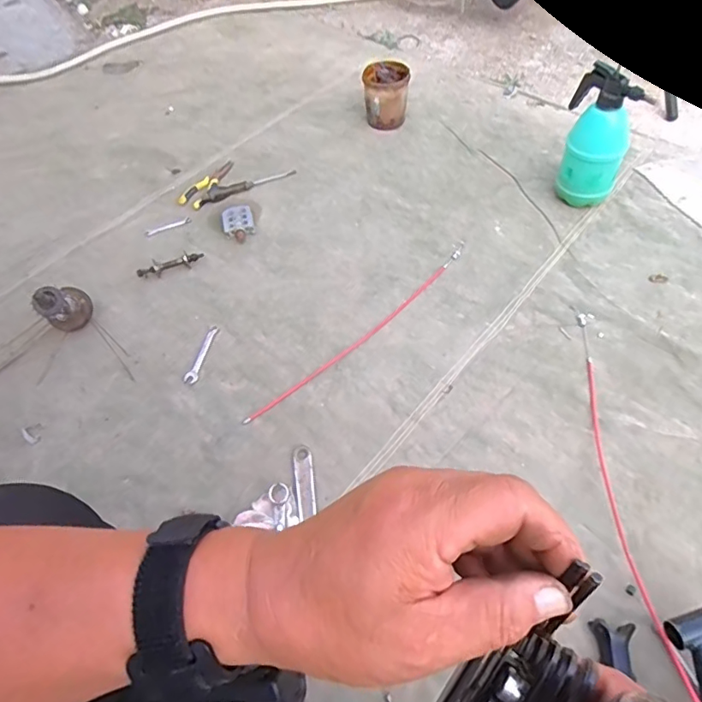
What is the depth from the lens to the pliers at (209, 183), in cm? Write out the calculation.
Edge pixels: (177, 202), (233, 165)
True span across the view ≈ 16.4 cm
Span in the image = √((233 − 177)² + (202 − 165)²) = 67 px
Focal length ≈ 510 px
Distance from the camera = focal length × true span / span in the image = 510 × 16.4 / 67 = 124.8 cm
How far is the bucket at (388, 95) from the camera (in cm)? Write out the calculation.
Edge pixels: (387, 59), (387, 131)
True span across the view ≈ 18.5 cm
Span in the image = 131 − 59 = 72 px
Distance from the camera = focal length × true span / span in the image = 510 × 18.5 / 72 = 131.0 cm
